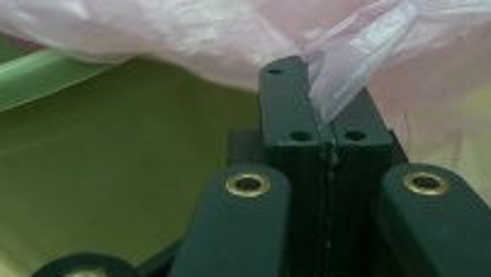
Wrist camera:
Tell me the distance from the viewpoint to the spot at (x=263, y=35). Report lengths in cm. ~12 cm
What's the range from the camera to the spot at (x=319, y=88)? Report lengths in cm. ~10 cm
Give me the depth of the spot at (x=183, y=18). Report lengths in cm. ~12 cm
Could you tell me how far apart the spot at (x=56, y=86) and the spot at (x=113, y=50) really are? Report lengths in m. ~0.02 m
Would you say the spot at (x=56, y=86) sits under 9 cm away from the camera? nope
